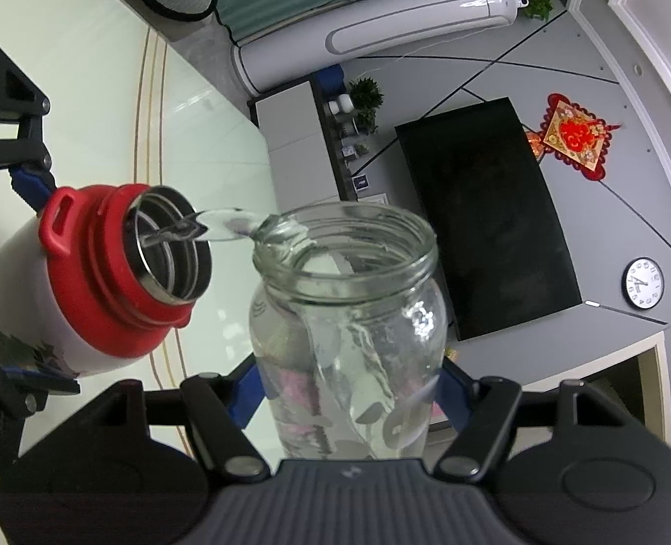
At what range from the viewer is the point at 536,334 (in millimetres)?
1612

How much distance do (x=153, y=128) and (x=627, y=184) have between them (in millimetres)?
2187

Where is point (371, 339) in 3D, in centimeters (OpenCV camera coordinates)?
(0.9, 1.6, 8.9)

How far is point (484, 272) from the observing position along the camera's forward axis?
1.654 metres

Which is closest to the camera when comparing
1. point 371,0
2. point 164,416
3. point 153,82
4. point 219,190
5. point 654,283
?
point 164,416

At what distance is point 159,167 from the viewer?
29.1cm

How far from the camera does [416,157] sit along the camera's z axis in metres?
1.809

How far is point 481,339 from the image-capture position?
1.693 metres

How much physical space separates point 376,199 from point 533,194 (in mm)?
824

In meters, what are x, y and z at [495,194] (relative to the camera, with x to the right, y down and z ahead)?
(0.786, -0.384, 1.669)

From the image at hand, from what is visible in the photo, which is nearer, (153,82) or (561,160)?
(153,82)

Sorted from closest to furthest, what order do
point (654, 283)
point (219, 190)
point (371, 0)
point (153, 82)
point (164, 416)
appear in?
1. point (164, 416)
2. point (153, 82)
3. point (219, 190)
4. point (654, 283)
5. point (371, 0)

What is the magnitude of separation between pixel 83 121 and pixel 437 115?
6.233 ft

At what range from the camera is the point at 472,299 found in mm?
1662

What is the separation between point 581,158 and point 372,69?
134.4 cm

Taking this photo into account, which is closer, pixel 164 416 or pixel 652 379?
pixel 164 416

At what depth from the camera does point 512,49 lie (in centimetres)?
181.8

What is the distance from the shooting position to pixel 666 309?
4.550 ft

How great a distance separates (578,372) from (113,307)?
78.32 inches

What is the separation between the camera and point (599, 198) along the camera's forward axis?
157.0cm

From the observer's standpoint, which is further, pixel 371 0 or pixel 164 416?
pixel 371 0

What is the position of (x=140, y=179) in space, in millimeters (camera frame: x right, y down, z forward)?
(-158, -75, 261)

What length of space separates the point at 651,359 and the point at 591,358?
0.443m
